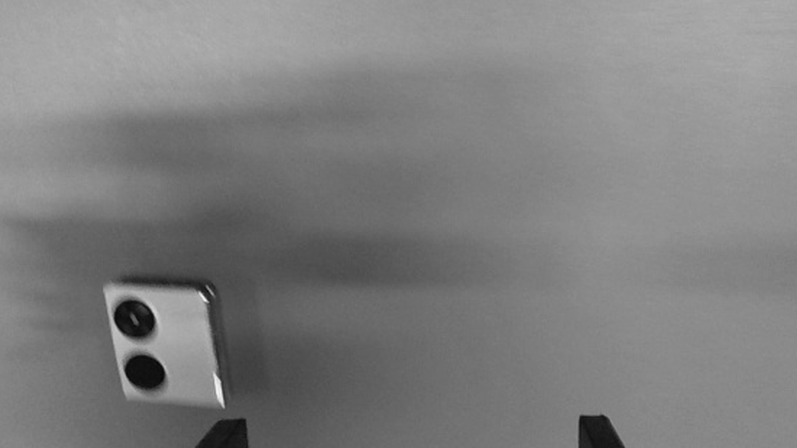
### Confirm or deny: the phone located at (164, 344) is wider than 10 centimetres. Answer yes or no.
No

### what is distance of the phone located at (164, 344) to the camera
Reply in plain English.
The z-distance from the camera to the phone located at (164, 344) is 37.0 centimetres.

